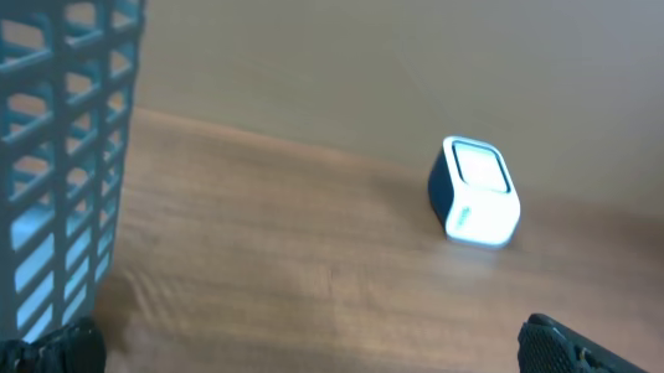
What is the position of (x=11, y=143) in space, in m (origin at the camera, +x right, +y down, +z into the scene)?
(-0.101, -0.014, 0.121)

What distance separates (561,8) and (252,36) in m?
0.424

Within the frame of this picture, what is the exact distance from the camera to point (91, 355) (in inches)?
3.33

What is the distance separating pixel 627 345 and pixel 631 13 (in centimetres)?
44.2

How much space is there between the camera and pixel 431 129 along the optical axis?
648 mm

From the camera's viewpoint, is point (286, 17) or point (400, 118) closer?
point (286, 17)

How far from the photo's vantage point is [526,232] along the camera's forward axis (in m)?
0.572

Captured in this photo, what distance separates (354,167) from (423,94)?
153 mm

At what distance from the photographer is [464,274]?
44.7cm

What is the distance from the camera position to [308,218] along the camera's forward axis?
46.0 cm

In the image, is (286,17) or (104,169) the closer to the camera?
(104,169)

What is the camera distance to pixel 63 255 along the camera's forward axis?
184 mm

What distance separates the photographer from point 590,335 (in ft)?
1.362

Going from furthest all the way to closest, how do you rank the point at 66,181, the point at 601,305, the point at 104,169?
the point at 601,305 > the point at 104,169 > the point at 66,181

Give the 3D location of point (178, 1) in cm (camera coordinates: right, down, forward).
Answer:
(-20.6, -24.6, 53.1)

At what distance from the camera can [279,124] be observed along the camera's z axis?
2.060ft

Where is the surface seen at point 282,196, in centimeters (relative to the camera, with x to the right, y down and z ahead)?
(-6.1, 1.2, 48.8)

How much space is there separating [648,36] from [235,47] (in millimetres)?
584

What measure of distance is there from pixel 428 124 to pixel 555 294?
30.2 centimetres

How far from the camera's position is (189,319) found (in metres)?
0.299

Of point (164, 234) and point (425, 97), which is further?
point (425, 97)

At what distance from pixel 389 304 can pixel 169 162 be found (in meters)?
0.308

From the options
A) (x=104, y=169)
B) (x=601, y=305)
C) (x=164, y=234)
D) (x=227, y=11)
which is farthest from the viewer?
(x=227, y=11)
